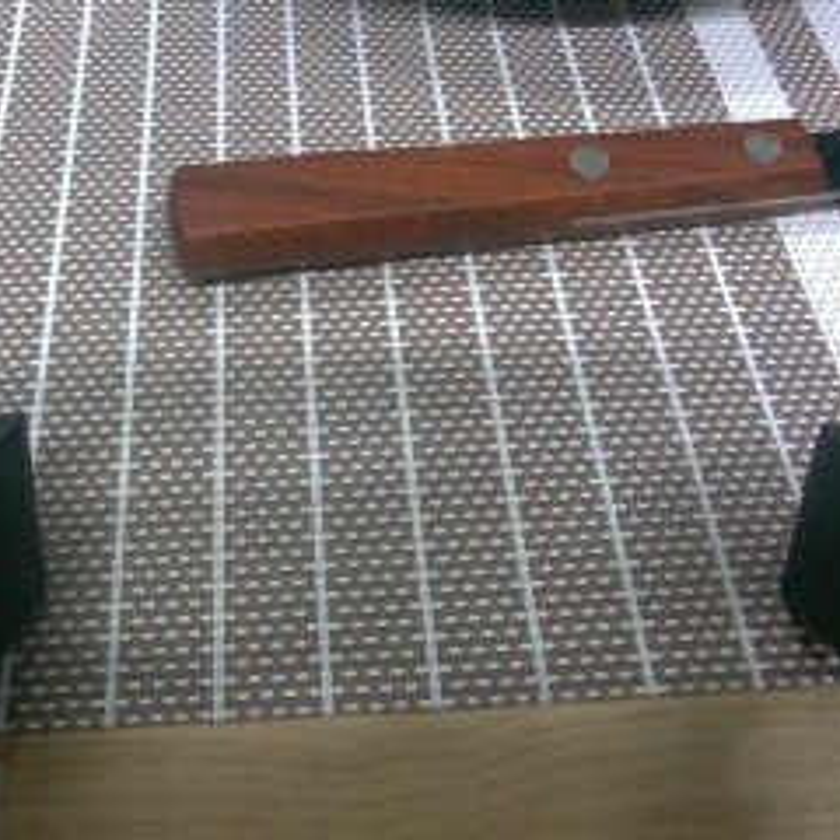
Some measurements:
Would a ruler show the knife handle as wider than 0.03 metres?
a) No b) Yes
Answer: a
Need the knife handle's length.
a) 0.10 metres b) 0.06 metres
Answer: a
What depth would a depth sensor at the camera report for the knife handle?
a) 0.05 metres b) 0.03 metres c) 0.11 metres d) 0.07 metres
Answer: c
